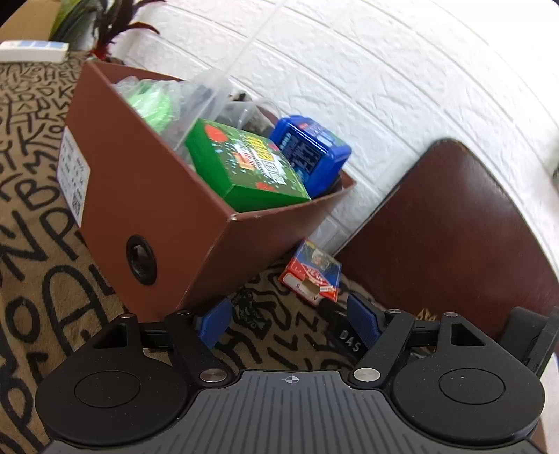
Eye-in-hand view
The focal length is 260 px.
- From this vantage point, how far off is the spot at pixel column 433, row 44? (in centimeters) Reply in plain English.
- The camera is 24.9 centimeters from the spot at pixel column 433, row 44.
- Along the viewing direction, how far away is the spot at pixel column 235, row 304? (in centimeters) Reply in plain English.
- Roughly 19.7 centimeters from the viewpoint.
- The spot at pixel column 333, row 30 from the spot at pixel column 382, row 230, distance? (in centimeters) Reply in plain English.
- I get 30.3 centimeters.
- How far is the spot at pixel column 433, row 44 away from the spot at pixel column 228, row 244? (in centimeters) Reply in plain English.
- Roughly 38.3 centimeters.
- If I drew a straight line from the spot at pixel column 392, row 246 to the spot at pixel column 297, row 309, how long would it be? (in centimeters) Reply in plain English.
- It's about 18.1 centimeters.
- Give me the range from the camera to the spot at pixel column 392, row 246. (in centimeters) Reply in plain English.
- 34.3 centimeters.
